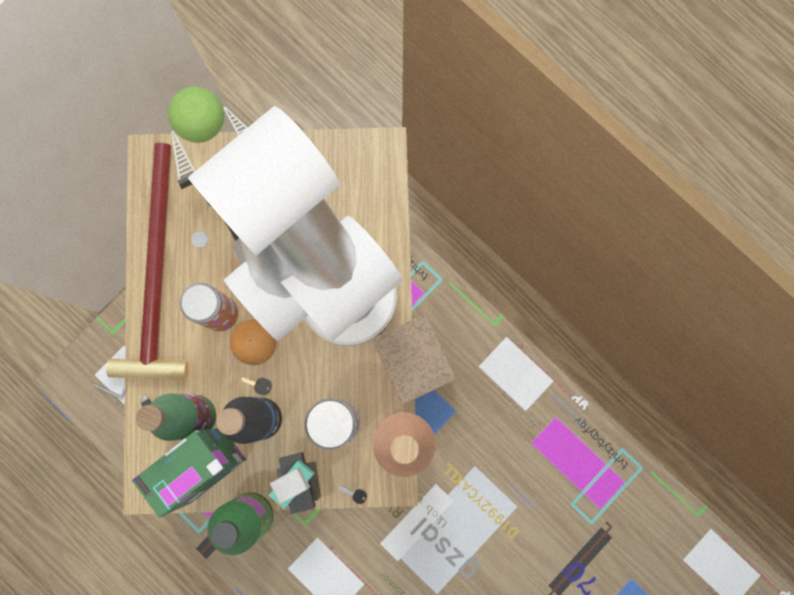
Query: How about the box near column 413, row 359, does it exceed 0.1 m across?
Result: no
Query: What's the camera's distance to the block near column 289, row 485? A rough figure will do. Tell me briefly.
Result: 1.07 m or so.
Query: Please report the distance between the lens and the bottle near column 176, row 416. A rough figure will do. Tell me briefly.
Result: Approximately 1.05 m.
